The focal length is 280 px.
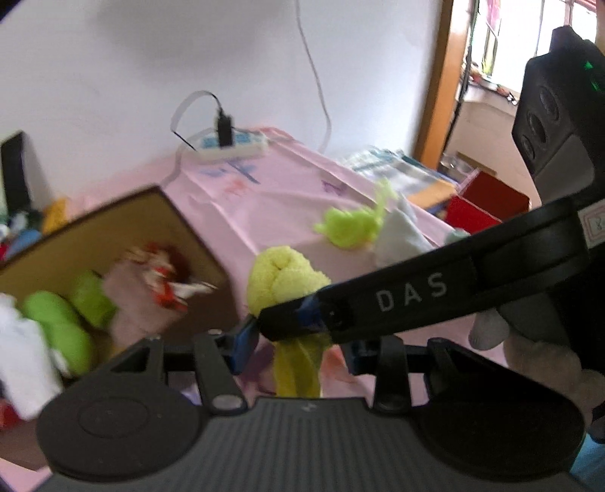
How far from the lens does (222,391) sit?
6.3cm

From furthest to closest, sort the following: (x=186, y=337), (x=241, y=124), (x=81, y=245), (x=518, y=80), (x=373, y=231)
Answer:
(x=518, y=80) > (x=241, y=124) > (x=373, y=231) > (x=81, y=245) > (x=186, y=337)

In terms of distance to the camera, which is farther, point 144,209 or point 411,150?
point 411,150

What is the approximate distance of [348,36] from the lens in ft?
2.328

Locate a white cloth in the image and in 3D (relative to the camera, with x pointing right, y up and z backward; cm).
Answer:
[399, 235], at (10.8, 2.1, -33.9)

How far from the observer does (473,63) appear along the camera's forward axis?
4.381 feet

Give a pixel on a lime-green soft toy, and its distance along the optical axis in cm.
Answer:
(350, 227), 37.6 cm

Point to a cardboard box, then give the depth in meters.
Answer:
(125, 223), 0.287 meters

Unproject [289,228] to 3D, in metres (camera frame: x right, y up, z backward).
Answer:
(-0.034, 0.036, -0.417)

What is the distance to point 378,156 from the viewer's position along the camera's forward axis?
0.948 metres

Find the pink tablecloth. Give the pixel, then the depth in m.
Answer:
(265,197), 0.478 m

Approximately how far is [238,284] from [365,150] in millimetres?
839

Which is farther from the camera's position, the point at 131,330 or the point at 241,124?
the point at 241,124

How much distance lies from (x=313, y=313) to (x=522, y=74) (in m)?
2.706

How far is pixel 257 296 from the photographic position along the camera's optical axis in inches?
5.67

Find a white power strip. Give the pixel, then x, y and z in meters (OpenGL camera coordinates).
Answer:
(245, 149), at (-0.147, 0.227, -0.584)

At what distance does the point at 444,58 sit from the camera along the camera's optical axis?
1.024 metres

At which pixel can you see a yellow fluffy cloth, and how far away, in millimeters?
(284,276), 140 millimeters

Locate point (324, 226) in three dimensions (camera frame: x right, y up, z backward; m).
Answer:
(0.017, 0.034, -0.374)

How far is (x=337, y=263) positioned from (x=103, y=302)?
0.981 ft

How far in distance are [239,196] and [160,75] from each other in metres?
0.349

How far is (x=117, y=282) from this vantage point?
0.249 metres

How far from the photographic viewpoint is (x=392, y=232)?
1.133 ft
